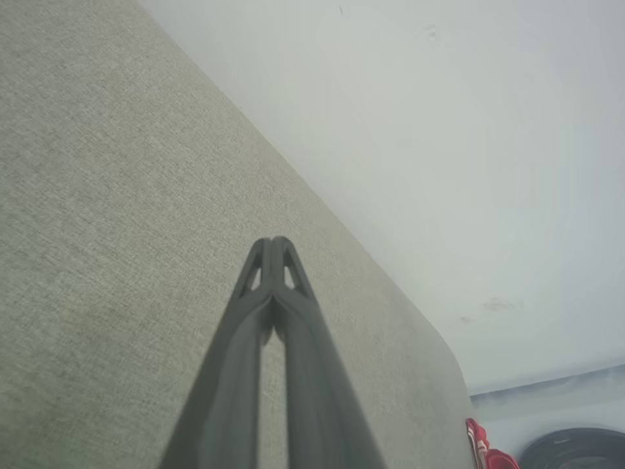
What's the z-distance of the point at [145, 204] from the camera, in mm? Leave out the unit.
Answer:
203
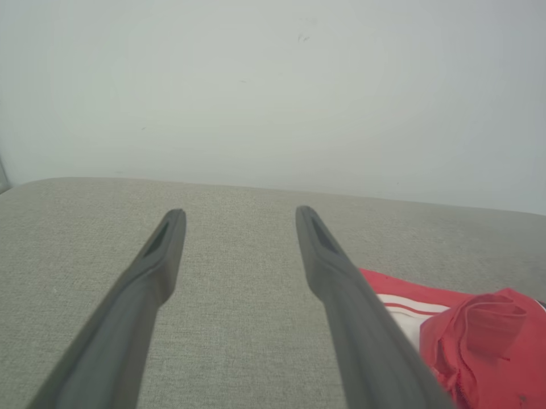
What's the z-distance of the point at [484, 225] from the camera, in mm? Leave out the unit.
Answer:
493
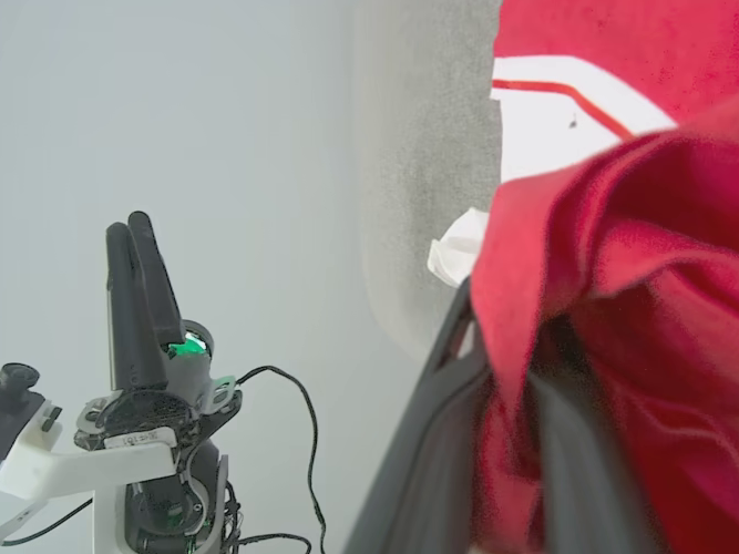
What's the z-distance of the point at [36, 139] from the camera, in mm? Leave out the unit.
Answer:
791
